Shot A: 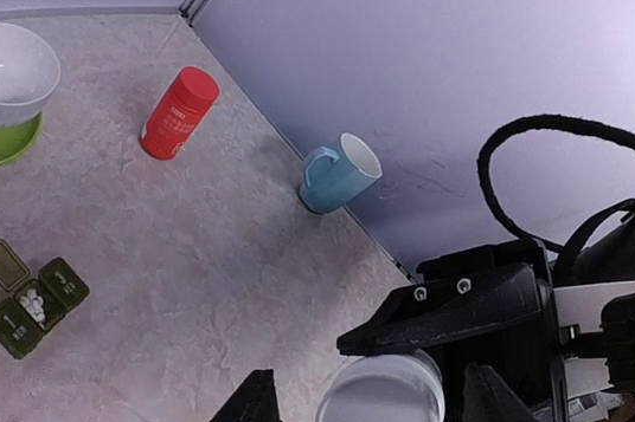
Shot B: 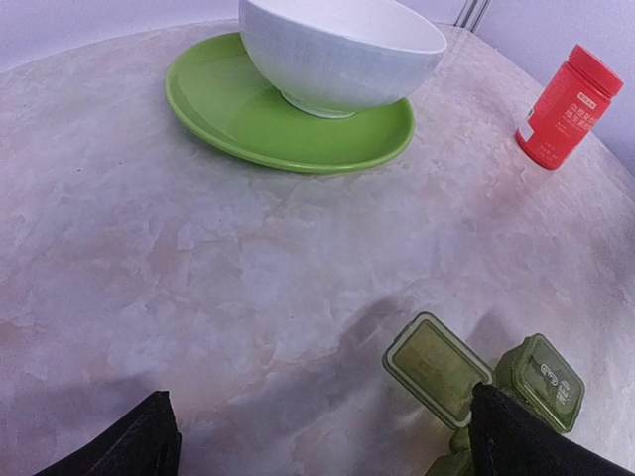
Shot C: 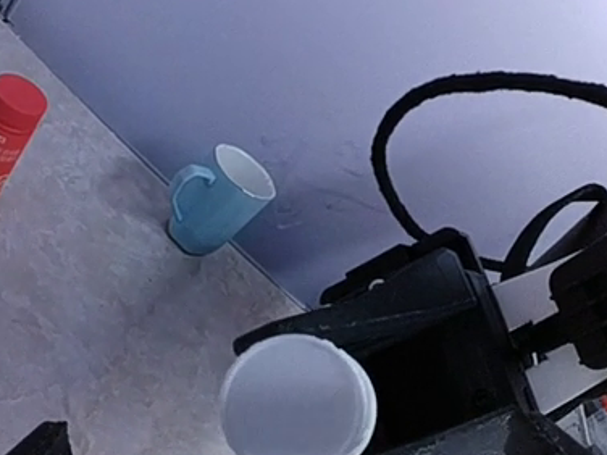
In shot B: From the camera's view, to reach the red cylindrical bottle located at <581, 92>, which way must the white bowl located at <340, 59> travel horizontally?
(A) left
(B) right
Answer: B
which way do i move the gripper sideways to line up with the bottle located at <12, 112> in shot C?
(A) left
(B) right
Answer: A
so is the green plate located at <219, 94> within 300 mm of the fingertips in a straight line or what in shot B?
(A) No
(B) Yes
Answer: B
